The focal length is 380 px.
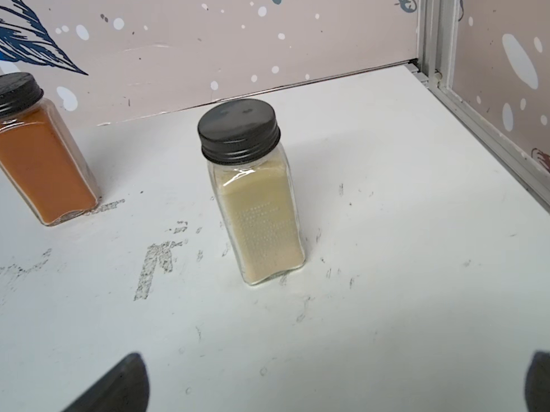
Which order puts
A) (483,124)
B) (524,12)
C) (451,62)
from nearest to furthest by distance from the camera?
(524,12)
(483,124)
(451,62)

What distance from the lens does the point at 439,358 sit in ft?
0.672

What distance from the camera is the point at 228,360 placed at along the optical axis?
23.3 cm

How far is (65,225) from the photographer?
343mm

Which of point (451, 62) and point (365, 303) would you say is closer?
point (365, 303)

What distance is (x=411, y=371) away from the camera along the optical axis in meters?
0.204

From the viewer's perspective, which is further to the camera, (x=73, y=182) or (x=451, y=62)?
(x=451, y=62)

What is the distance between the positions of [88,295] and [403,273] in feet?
0.696

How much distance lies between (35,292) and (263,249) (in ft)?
0.552

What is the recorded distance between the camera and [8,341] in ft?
0.901

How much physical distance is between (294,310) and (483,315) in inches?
4.46

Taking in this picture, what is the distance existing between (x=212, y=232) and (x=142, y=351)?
0.088 m

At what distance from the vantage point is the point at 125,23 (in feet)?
1.431

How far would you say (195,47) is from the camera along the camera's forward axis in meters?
0.458

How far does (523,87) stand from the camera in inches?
13.38

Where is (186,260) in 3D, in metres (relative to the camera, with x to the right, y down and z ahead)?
(-0.060, 0.034, 0.292)

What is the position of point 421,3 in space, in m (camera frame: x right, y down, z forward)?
(0.190, -0.245, 0.442)

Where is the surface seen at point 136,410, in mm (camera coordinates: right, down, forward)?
(-32, 45, 103)

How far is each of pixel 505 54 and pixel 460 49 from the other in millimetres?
92

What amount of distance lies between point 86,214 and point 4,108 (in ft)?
0.321

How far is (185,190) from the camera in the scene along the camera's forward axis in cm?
34.8

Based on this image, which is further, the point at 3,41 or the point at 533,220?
the point at 3,41

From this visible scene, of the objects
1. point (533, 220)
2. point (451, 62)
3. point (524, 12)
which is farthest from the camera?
point (451, 62)
